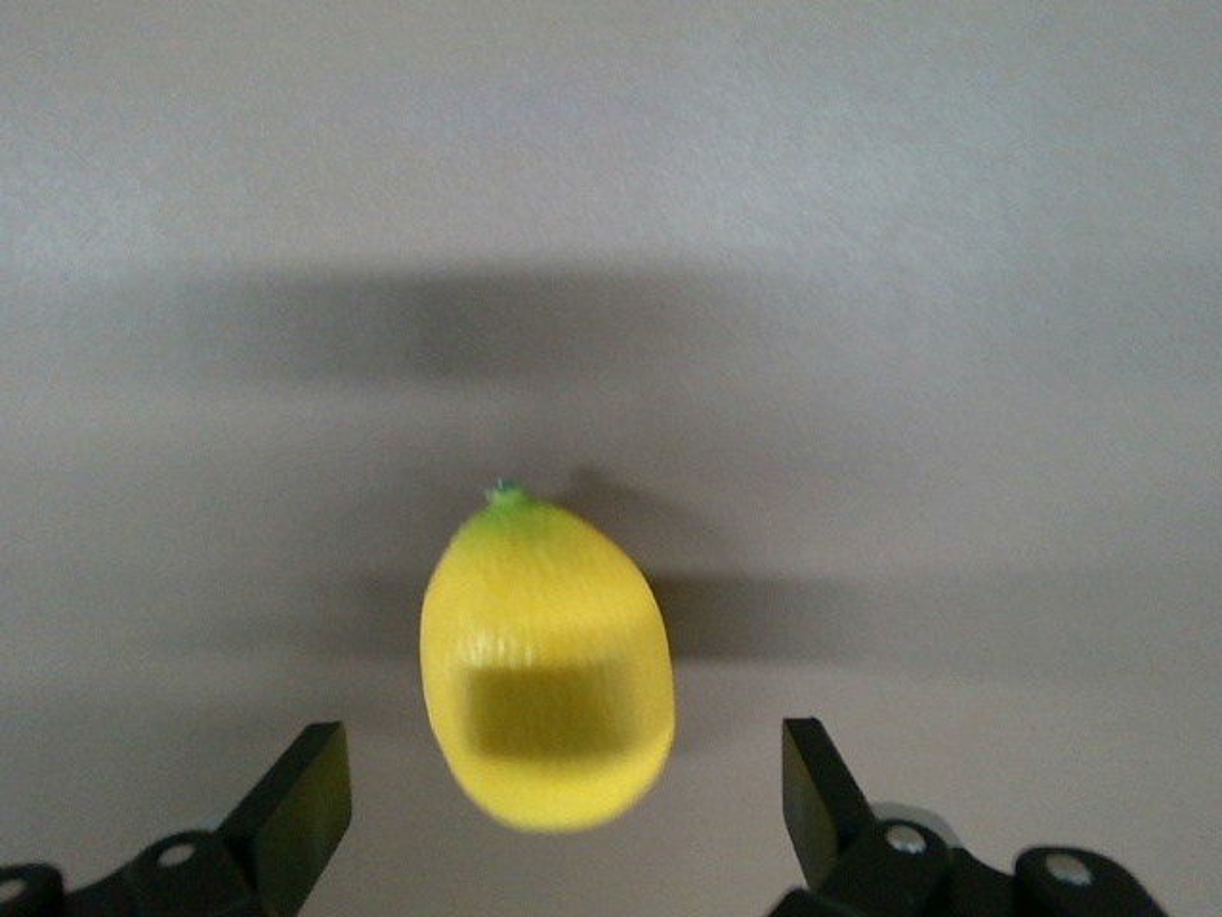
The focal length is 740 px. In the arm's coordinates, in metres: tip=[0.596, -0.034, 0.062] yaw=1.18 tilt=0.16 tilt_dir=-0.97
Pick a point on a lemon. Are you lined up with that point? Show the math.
Lemon: pixel (548, 665)
Where the gripper would land: (567, 729)
Gap right in the image ≈ -0.005 m
Gap up in the image ≈ 0.014 m
Image right, in the arm's axes = (cos(yaw), sin(yaw)) = (cos(1.18), sin(1.18)) = (0.381, 0.925)
Image up, in the arm's axes = (-sin(yaw), cos(yaw)) = (-0.925, 0.381)
Move = gap right × image right + gap up × image up = -0.005 × (0.381, 0.925) + 0.014 × (-0.925, 0.381) = (-0.015, 0.001) m
Target = tip + move = (0.596, -0.034) + (-0.015, 0.001) = (0.581, -0.033) m
Distance to move = √((-0.015)² + 0.001²) = 0.015 m
Lined up (within 0.02 m)? 0.015 < 0.02, so yes
